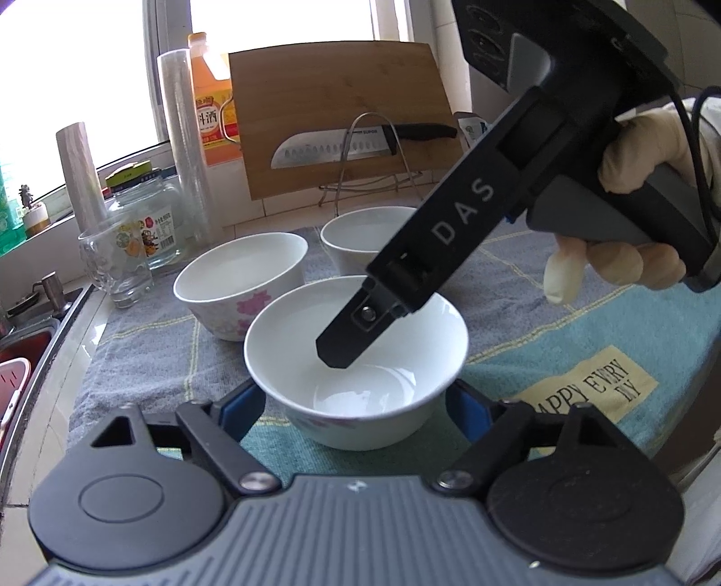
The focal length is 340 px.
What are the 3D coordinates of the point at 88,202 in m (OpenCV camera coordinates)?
(-0.409, -0.150, 0.362)

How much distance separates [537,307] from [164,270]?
45.2cm

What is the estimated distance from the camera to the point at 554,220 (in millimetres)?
123

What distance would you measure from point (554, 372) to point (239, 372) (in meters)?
0.218

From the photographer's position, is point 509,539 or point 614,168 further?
point 614,168

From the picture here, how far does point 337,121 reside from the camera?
1.511ft

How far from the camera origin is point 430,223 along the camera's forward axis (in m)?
0.088

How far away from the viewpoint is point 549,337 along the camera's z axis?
0.735ft

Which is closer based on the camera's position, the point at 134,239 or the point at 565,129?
the point at 565,129

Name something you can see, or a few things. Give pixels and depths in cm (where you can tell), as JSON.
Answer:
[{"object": "flowered bowl", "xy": [241, 284]}, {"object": "grey-and-teal towel", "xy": [153, 347], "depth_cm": 26.0}, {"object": "clear glass", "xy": [118, 266]}, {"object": "labelled jar", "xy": [149, 217], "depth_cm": 38.2}]

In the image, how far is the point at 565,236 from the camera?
12.9 cm

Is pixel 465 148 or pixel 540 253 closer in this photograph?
pixel 540 253

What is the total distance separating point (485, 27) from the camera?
0.100 metres

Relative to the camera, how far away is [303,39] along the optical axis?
1.853ft

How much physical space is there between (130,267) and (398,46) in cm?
55.9

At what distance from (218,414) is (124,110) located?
2.416ft

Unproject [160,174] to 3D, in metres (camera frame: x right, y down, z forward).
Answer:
(-0.294, -0.187, 0.402)

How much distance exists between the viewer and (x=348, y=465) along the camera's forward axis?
157 millimetres
